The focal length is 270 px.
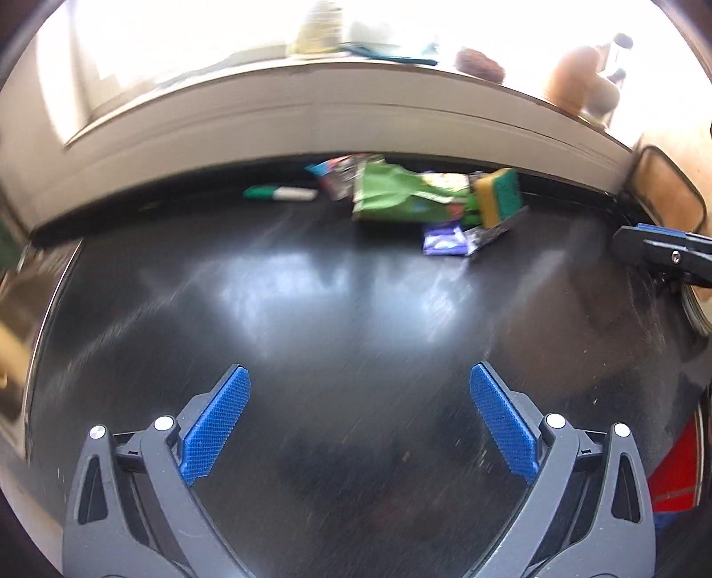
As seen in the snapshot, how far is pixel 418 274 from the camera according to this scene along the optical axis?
0.279 metres

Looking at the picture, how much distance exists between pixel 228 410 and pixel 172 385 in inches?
6.20

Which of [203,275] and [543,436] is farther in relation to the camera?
[203,275]

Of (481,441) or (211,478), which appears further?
(481,441)

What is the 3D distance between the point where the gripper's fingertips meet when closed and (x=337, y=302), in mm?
127

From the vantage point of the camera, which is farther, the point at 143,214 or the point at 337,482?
the point at 143,214

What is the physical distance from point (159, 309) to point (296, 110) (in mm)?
288

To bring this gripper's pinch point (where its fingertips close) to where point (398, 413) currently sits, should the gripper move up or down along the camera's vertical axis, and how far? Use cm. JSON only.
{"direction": "down", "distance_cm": 6.3}

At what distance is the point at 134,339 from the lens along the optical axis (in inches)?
8.42

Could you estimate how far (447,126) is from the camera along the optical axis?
0.321 meters

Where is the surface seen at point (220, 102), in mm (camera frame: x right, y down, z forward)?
(-174, -238, 256)

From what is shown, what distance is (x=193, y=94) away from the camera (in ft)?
0.775

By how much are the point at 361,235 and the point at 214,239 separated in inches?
6.99

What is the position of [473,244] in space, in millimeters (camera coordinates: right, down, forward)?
(139, -54, 305)

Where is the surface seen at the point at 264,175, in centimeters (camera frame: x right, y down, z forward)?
(-13.0, -15.9, 34.5)

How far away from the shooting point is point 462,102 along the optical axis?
0.946 feet

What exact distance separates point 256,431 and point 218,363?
6.9 cm

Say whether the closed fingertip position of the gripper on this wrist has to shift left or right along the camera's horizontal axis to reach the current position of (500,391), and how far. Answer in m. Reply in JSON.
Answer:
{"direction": "right", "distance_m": 0.055}

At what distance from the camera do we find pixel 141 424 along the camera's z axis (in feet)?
0.545

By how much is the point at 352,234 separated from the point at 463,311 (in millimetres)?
148

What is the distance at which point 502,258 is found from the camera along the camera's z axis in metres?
0.300

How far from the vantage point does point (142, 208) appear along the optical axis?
337 millimetres

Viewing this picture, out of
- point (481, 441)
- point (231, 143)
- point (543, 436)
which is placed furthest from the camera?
point (231, 143)

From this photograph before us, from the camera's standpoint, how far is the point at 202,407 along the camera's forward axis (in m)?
0.078

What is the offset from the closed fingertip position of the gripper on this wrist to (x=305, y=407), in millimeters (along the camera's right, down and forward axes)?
(-40, 57, 67)

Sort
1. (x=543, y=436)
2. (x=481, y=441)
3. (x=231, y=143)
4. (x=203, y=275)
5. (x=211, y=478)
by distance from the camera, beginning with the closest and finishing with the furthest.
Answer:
(x=543, y=436)
(x=211, y=478)
(x=481, y=441)
(x=203, y=275)
(x=231, y=143)

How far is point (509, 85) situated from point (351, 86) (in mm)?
242
